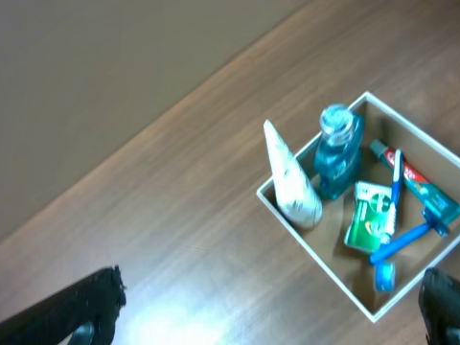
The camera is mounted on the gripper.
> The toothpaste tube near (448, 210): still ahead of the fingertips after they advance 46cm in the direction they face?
nope
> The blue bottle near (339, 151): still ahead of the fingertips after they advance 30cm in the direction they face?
nope
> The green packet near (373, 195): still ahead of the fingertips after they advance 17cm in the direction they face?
yep
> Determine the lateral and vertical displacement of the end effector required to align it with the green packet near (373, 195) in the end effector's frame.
right by 13.4cm, then down by 13.6cm
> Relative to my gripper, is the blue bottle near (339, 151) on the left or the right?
right
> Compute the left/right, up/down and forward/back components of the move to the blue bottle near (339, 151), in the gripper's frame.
right by 7.1cm, then down by 5.2cm, then forward by 23.4cm
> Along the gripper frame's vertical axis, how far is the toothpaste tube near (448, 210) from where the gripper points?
down by 14.8cm
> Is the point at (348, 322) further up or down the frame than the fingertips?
down
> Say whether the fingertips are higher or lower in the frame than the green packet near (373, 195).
lower
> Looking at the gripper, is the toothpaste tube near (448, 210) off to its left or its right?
right
